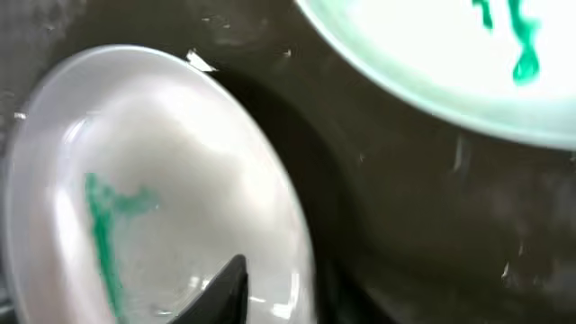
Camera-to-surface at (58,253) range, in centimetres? 16.4 cm.
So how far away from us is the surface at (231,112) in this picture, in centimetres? 12.0 cm.
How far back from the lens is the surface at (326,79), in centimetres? 11.1 cm.
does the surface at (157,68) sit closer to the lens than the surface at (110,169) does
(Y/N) Y.
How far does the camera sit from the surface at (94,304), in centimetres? 15.8 cm.
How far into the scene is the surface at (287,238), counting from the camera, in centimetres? 11.6 cm.
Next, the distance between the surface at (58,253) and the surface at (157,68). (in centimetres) 12.4 cm.
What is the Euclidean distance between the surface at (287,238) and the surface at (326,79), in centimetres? 6.4 cm.
